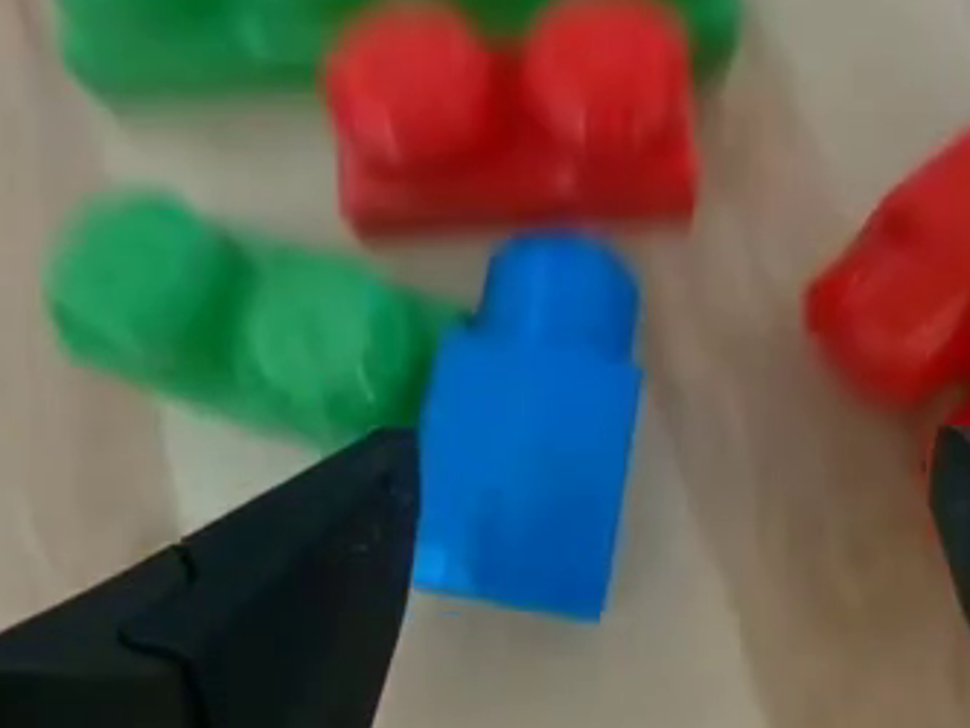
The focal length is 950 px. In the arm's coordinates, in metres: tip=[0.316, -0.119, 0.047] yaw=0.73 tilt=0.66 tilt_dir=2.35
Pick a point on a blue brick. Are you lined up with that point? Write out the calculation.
Blue brick: at (531, 426)
Going straight down, the gripper lands at: (677, 519)
Error right in the picture ≈ -0.022 m
Error up in the picture ≈ 0.010 m
Picture right, in the arm's axes = (cos(yaw), sin(yaw)) = (cos(0.73), sin(0.73)) = (0.745, 0.667)
Picture up, in the arm's axes = (-sin(yaw), cos(yaw)) = (-0.667, 0.745)
Move = error right × picture right + error up × picture up = -0.022 × (0.745, 0.667) + 0.010 × (-0.667, 0.745) = (-0.023, -0.007) m
Target = tip + move = (0.316, -0.119) + (-0.023, -0.007) = (0.293, -0.126) m
Distance to move = √((-0.023)² + (-0.007)²) = 0.024 m
Lined up (within 0.02 m)? 0.024 ≥ 0.02, so no
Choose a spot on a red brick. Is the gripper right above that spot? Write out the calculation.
Red brick: at (514, 106)
Going straight down, the gripper lands at: (677, 519)
Error right in the picture ≈ -0.026 m
Error up in the picture ≈ 0.064 m
Picture right, in the arm's axes = (cos(yaw), sin(yaw)) = (cos(0.73), sin(0.73)) = (0.745, 0.667)
Picture up, in the arm's axes = (-sin(yaw), cos(yaw)) = (-0.667, 0.745)
Move = error right × picture right + error up × picture up = -0.026 × (0.745, 0.667) + 0.064 × (-0.667, 0.745) = (-0.062, 0.030) m
Target = tip + move = (0.316, -0.119) + (-0.062, 0.030) = (0.254, -0.089) m
Distance to move = √((-0.062)² + 0.030²) = 0.069 m
Lined up (within 0.02 m)? 0.069 ≥ 0.02, so no
